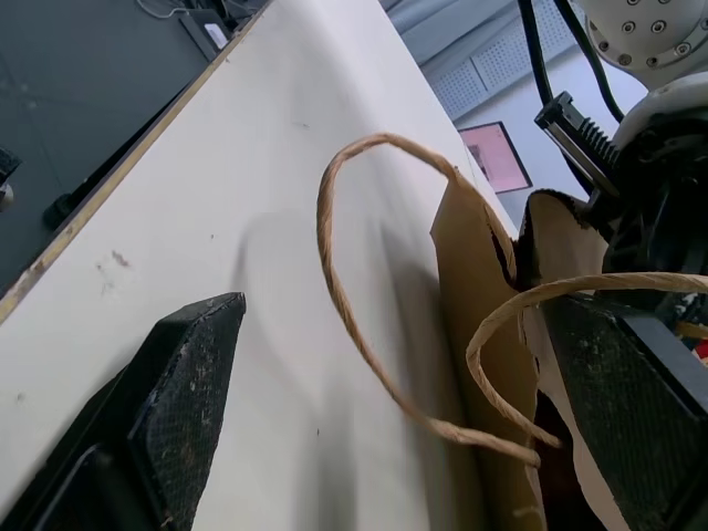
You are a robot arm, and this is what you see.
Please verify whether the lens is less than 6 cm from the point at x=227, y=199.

no

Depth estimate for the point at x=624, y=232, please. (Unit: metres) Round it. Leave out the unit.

0.15

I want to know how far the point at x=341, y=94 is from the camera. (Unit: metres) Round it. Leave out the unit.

0.31

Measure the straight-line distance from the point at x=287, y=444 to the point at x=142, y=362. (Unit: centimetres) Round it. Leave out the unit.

7

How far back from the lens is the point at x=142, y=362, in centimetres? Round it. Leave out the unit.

7

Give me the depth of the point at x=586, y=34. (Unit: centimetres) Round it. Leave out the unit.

23

